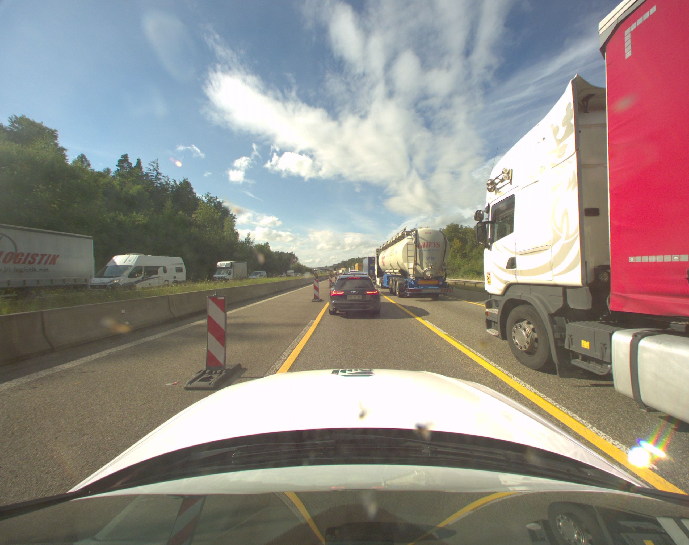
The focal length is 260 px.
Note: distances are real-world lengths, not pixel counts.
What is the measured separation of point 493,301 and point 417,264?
7970 millimetres

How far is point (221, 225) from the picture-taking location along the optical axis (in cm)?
5207

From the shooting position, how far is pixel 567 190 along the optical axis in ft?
10.5

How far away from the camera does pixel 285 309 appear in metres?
10.7

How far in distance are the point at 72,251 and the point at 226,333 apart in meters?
20.1

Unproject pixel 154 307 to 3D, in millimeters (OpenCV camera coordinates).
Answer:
(-6110, 1124, 8102)

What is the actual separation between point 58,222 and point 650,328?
119 feet

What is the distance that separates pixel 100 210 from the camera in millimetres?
28294

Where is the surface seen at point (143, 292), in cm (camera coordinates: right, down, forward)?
(-743, 77, 933)

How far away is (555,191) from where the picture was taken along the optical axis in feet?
11.2

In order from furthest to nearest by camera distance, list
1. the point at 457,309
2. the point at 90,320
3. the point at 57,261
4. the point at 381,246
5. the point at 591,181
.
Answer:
the point at 381,246 > the point at 57,261 > the point at 457,309 > the point at 90,320 > the point at 591,181

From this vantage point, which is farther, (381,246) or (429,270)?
(381,246)

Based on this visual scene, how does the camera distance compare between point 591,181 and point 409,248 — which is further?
point 409,248

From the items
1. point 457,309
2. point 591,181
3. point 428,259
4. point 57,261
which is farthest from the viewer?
point 57,261

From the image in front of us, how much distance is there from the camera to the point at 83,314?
19.6 ft

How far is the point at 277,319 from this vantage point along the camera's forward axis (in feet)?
27.9

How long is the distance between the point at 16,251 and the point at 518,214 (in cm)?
2241

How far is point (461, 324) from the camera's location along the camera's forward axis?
7300 millimetres

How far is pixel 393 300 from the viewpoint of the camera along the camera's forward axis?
13.6 meters

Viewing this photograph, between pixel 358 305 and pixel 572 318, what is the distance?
5.74 m

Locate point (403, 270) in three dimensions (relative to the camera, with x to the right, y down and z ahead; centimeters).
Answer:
(310, -2, 1462)

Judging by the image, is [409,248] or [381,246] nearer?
[409,248]

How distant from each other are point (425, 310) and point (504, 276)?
18.7 ft
